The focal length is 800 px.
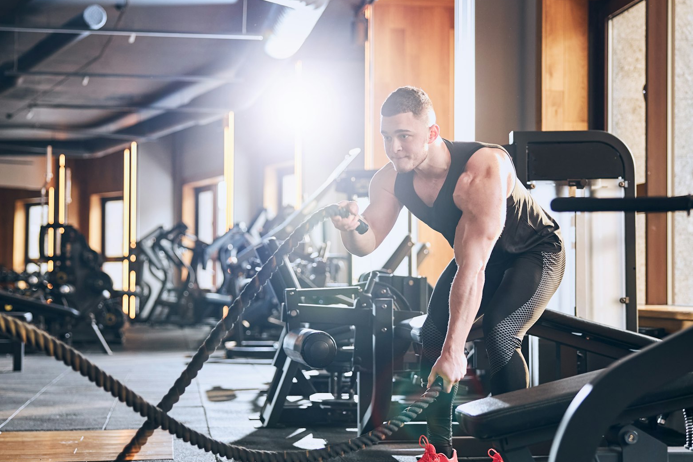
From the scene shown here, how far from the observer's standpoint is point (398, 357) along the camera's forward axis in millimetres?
3243

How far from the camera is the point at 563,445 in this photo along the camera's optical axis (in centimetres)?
114

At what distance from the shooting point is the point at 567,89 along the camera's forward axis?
4.25 meters

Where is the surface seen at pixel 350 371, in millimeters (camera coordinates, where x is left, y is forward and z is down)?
(-20, 3975, 702)

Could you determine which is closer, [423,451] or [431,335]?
[431,335]

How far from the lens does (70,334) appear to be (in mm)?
6912

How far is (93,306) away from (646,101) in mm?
5315

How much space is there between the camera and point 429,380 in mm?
1948

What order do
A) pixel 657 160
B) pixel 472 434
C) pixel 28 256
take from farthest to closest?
pixel 28 256
pixel 657 160
pixel 472 434

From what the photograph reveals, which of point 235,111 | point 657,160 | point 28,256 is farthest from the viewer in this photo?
point 28,256

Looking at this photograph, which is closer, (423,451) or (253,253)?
(423,451)

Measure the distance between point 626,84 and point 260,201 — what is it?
22.5ft

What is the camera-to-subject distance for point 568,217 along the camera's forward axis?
3.45 meters

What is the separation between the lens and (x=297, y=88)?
27.7 feet

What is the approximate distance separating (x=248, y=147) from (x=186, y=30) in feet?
7.72

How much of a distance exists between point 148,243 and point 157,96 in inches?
87.8

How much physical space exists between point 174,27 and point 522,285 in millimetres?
6930

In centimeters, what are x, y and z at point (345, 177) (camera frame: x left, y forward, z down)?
(0, 486, -32)

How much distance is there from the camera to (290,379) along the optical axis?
3598 mm

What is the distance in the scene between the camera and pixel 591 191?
339 cm

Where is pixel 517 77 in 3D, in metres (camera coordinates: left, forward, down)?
(-0.97, 4.51, -0.86)

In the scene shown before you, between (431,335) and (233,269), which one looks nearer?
(431,335)

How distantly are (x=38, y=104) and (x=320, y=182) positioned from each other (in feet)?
15.4
